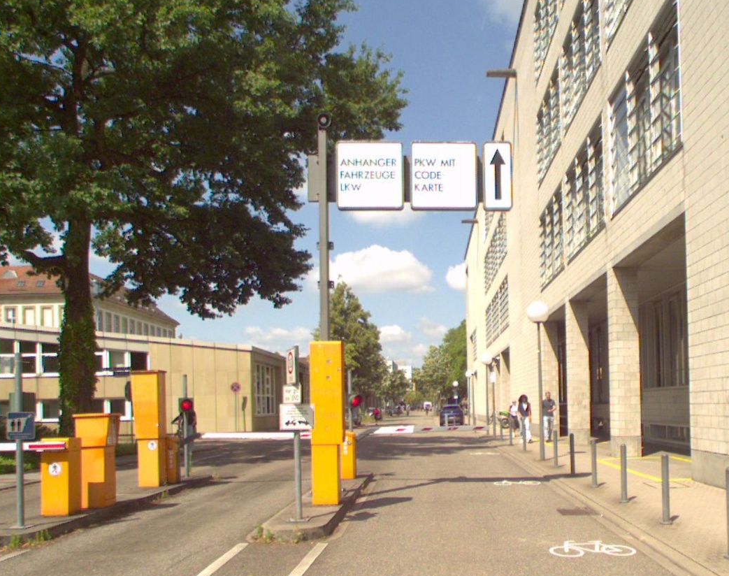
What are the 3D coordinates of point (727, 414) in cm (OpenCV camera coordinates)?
(567, 189, 974)

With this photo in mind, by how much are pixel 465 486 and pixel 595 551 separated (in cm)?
566

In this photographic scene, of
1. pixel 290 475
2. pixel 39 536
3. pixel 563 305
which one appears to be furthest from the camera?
pixel 563 305

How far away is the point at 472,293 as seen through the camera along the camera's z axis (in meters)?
72.7

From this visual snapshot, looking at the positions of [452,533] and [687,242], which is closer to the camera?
[452,533]

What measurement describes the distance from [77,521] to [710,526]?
788 centimetres

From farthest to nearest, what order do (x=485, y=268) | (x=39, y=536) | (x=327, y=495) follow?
1. (x=485, y=268)
2. (x=327, y=495)
3. (x=39, y=536)

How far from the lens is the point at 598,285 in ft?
63.2

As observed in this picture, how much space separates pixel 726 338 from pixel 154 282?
70.1 ft

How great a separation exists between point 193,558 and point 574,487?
22.6 feet

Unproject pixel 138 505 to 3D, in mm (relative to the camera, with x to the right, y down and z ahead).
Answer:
(-3423, 3322, 10556)

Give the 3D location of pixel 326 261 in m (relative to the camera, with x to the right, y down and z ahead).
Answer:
(-0.51, -0.36, 10.83)

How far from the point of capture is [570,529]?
295 inches

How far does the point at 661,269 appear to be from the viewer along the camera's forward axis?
55.2 ft

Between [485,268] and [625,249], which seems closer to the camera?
[625,249]

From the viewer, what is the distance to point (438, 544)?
690 cm

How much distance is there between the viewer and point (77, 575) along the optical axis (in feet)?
20.4

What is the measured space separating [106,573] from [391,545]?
2.74 meters

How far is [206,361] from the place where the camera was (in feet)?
128

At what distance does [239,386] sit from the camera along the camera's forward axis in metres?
38.0

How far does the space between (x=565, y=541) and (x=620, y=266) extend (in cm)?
1106

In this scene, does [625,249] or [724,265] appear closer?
[724,265]

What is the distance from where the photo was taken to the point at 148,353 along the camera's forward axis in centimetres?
3912
